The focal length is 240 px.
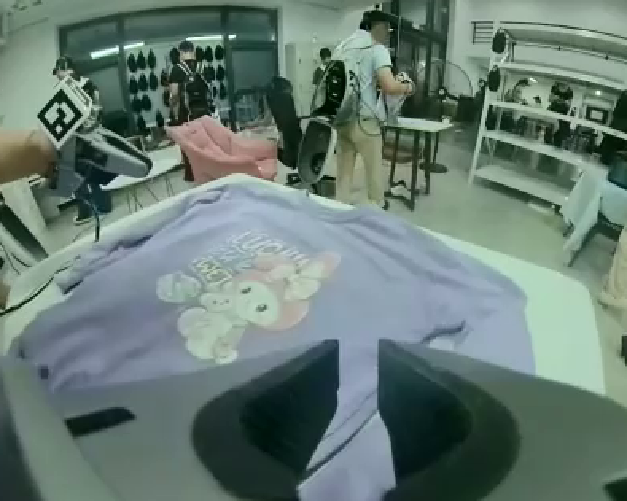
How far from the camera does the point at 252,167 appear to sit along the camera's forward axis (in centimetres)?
161.3

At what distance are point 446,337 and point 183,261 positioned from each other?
351 millimetres

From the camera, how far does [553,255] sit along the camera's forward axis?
4.313 ft

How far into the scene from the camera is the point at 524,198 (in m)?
2.061

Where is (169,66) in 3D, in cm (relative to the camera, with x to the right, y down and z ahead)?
(-238.4, -277.2, 295.9)

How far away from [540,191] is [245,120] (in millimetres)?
4663

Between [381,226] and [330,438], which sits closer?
[330,438]

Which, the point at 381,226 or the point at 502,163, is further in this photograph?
the point at 502,163

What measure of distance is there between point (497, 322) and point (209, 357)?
0.964 feet

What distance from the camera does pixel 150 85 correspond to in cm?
297.2

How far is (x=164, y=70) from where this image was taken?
116.81 inches

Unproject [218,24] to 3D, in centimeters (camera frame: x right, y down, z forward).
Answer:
(-173.3, -360.4, 294.1)

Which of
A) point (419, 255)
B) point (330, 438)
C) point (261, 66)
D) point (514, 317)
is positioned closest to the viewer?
point (330, 438)

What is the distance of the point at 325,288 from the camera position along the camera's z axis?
10.78 inches

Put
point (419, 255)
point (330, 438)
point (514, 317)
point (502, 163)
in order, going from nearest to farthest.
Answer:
point (330, 438), point (514, 317), point (419, 255), point (502, 163)

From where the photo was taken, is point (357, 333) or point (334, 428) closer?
point (334, 428)

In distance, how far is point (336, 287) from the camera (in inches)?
10.80

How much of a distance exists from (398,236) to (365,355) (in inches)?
7.51

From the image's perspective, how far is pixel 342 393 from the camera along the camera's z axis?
0.175 m

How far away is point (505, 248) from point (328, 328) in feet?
6.164

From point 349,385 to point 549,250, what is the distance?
216.5cm

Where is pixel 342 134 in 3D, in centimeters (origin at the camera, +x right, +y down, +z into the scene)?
(18.7, -80.5, 154.2)

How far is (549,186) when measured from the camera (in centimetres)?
189.0
